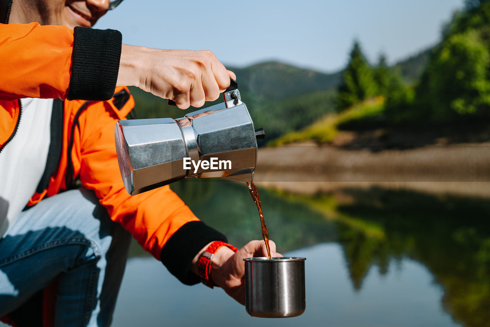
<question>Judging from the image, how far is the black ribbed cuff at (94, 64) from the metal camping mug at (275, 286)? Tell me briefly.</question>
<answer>Approximately 0.347 meters.</answer>
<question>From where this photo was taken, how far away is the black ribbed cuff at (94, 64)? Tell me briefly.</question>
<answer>0.697 meters, roughly.</answer>
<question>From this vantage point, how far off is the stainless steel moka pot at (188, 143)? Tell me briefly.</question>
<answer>Somewhere near 0.742 meters.</answer>
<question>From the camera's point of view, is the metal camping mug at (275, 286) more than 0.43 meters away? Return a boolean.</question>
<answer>True</answer>
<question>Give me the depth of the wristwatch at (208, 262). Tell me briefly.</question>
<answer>Roughly 0.956 meters from the viewpoint.</answer>
